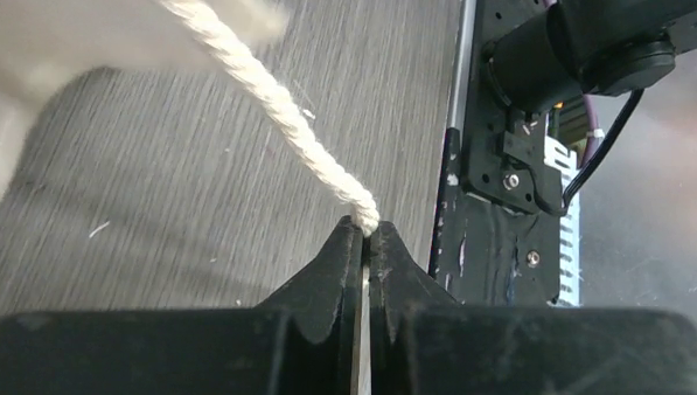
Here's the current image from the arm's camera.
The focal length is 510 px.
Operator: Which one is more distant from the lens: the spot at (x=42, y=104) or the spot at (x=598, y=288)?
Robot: Out of the spot at (x=42, y=104) and the spot at (x=598, y=288), the one further from the camera is the spot at (x=598, y=288).
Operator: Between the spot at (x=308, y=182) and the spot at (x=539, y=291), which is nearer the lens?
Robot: Of the two, the spot at (x=539, y=291) and the spot at (x=308, y=182), the one nearest the camera is the spot at (x=308, y=182).
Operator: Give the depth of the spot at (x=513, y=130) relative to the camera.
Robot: Looking through the camera, the spot at (x=513, y=130) is about 35.4cm away.
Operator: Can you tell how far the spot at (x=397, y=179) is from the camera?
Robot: The distance from the camera to the spot at (x=397, y=179) is 31.1cm.
